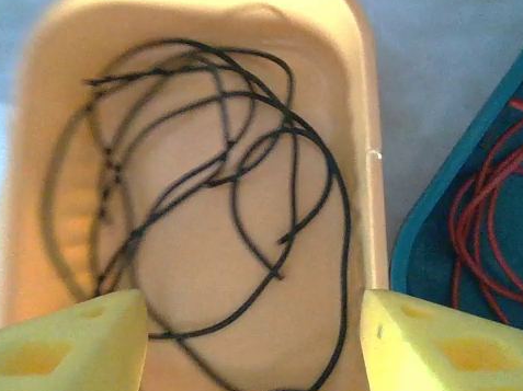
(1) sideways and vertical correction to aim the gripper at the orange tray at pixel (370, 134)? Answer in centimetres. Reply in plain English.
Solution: The alignment correction needed for the orange tray at pixel (370, 134) in the tool frame is 4.7 centimeters right and 0.3 centimeters up.
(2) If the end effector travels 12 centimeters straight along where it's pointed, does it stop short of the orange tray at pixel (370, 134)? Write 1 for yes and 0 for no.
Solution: 0
